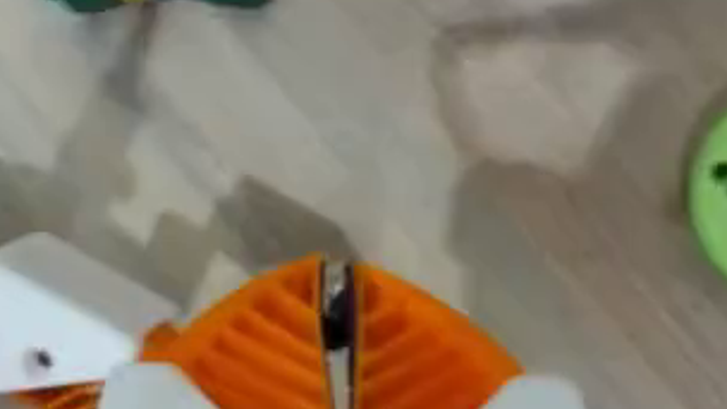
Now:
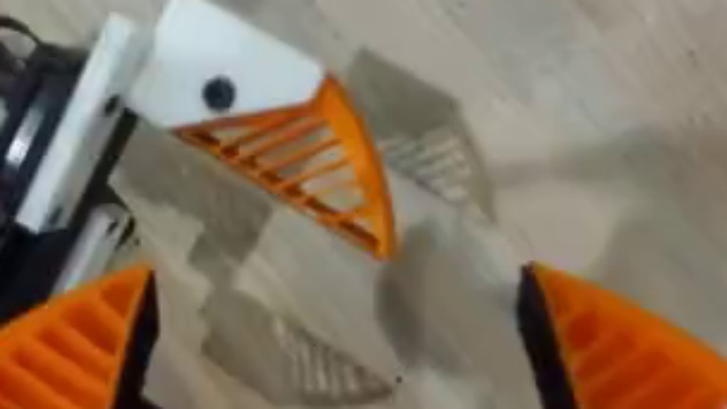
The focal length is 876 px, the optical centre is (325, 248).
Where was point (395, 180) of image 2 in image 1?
hidden
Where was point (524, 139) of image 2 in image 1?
[409, 271]
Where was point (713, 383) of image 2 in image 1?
on the gripper
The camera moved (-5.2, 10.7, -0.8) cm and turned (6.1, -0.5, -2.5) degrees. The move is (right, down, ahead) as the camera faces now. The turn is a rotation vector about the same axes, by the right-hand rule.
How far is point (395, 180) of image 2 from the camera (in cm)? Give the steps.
Same point in image 1: hidden, so can't triangulate
Estimated depth ≈ 43.3 cm
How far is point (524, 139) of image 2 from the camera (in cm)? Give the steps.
Same point in image 1: (409, 271)
Lens distortion: small
Corrected for the turn = (409, 271) rotated by (-6.1, 0.5, 2.5) degrees = (414, 369)
Parallax in y = 369 − 139 = 230 px
Pixels from centre = 369 − 248 = 121 px
Depth = (focal length × move down − pixels from centre × move ahead) / parallax = (876 × 10.7 − 121 × (-0.8)) / 230 = (9373.2 − (-96.8)) / 230 = 9470 / 230 = 41.2 cm
